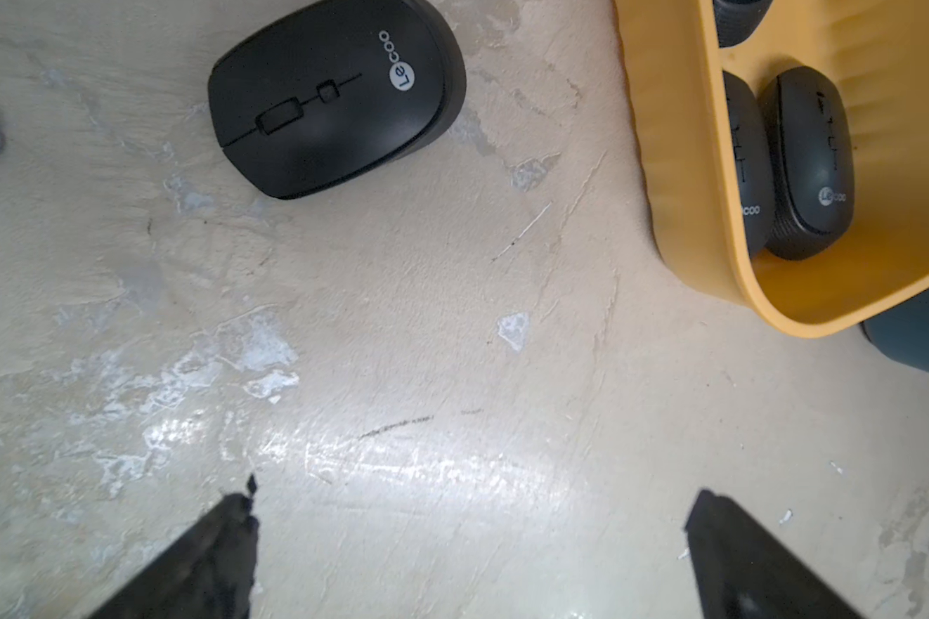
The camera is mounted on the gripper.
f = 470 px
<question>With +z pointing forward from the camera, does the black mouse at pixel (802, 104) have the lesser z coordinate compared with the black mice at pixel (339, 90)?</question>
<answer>No</answer>
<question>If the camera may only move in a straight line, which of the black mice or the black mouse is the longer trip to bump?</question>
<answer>The black mouse</answer>
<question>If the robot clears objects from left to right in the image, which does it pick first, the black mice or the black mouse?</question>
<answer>The black mice</answer>
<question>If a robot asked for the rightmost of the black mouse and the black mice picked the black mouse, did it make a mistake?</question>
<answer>No</answer>
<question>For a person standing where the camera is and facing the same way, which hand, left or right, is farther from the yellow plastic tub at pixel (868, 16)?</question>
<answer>Left</answer>
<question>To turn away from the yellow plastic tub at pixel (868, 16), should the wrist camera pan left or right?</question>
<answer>Left</answer>
